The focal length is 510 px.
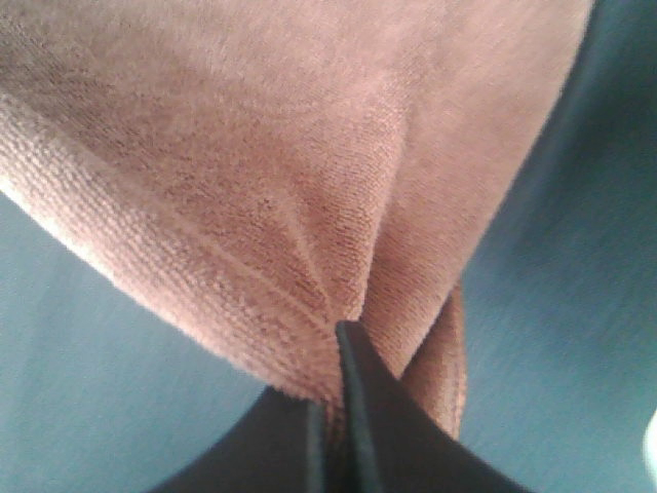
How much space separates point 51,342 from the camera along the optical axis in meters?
0.324

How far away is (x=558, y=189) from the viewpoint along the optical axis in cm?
24.5

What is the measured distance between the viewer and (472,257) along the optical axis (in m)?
0.261

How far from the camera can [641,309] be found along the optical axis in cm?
25.0

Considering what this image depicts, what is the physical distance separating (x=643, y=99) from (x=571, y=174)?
0.140ft

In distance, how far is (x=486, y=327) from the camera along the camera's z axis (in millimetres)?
267

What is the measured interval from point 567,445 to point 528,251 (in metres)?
0.108

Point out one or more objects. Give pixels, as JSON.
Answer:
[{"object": "towel", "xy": [309, 185]}]

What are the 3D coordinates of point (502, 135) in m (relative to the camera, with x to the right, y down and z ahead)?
(0.080, -0.043, 0.237)

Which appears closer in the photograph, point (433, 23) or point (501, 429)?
point (433, 23)

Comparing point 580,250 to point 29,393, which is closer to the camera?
point 580,250

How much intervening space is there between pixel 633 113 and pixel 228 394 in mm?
259

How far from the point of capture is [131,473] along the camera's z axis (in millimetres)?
337

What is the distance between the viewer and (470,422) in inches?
11.08

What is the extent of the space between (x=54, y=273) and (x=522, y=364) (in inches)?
10.70

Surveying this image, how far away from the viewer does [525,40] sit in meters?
0.233

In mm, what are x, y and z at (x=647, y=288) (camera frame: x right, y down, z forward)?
(152, 28, 248)

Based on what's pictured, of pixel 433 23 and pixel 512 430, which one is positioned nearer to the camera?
pixel 433 23
